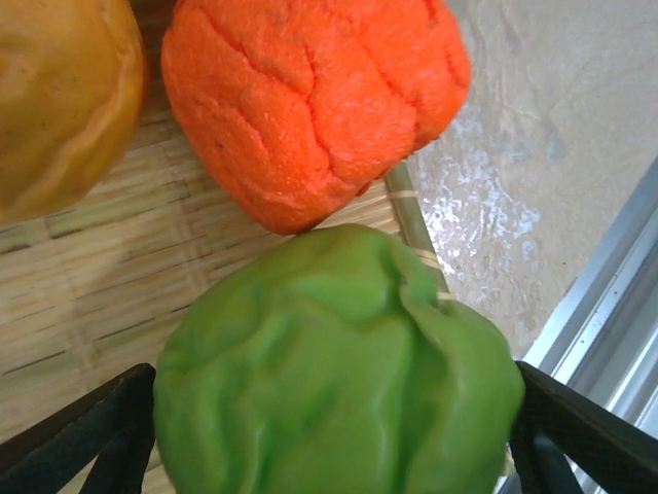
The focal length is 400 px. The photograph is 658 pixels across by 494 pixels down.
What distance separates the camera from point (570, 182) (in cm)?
15.4

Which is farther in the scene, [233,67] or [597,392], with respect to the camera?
[597,392]

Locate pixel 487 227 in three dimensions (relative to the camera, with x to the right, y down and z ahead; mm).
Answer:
(59, -6, 145)

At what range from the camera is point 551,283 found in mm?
152

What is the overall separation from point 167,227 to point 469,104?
11.0cm

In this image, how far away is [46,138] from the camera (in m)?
0.07

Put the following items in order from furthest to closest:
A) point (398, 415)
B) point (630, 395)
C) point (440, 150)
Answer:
point (630, 395), point (440, 150), point (398, 415)

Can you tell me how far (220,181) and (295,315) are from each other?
1.24 inches

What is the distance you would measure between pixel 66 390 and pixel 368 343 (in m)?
0.09

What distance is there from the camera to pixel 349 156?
70mm

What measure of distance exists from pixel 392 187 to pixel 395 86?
0.195 ft

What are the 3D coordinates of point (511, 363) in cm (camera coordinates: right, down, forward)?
(3.5, 2.2, 7.5)

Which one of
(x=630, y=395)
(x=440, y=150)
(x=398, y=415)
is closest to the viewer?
(x=398, y=415)

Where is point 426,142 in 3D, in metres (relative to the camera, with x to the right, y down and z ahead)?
(0.019, -0.019, 0.076)

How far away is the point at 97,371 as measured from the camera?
10.8 centimetres

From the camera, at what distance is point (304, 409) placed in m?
0.06

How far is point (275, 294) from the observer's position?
0.239 ft

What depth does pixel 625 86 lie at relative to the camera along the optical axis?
16.1 cm

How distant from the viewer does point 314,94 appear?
2.60 inches

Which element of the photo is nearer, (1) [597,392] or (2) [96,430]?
(2) [96,430]

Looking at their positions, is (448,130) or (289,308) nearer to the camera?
(289,308)

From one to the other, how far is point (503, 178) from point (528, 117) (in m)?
0.03

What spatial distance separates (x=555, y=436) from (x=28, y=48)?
11.1cm
